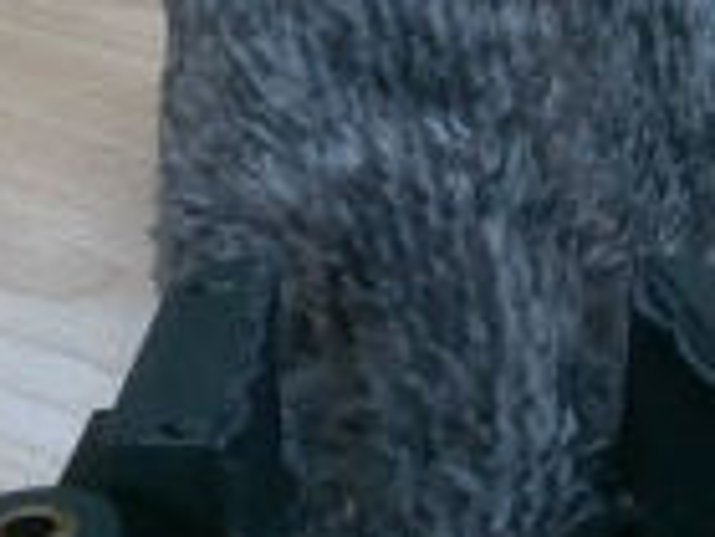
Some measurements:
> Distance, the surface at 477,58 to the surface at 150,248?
~86 millimeters
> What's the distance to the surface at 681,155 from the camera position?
The camera is 120 millimeters from the surface at 681,155.
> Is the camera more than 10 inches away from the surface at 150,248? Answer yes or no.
No
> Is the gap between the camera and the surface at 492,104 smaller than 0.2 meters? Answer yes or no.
Yes
